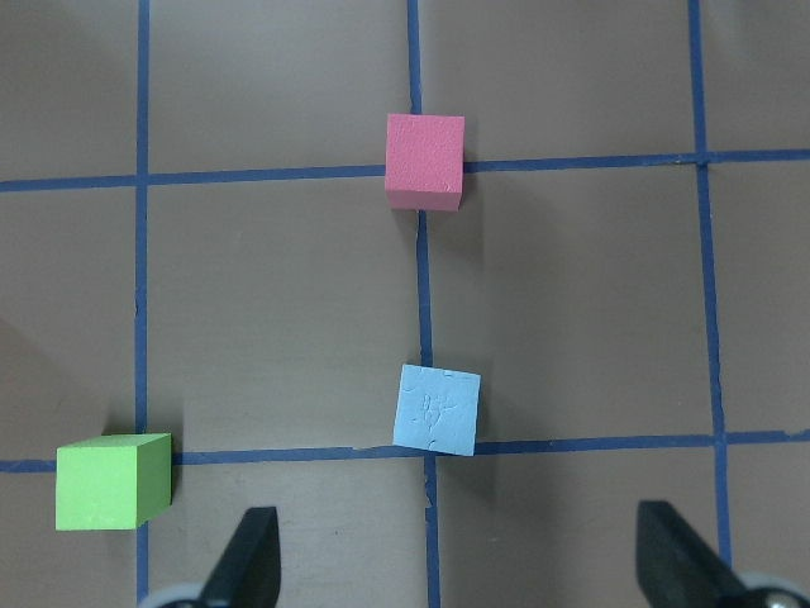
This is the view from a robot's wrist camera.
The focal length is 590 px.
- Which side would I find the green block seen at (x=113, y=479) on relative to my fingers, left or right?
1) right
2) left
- 2)
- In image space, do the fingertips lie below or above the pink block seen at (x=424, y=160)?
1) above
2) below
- 2)
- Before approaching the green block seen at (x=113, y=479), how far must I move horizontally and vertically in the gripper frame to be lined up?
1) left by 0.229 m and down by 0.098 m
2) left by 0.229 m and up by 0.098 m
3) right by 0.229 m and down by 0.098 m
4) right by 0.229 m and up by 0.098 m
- 1)
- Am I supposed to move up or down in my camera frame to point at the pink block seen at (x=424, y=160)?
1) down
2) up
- 2)
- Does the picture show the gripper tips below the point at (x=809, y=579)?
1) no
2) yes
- 1)
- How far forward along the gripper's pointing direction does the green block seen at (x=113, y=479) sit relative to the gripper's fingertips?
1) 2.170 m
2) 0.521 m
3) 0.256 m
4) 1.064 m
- 3)
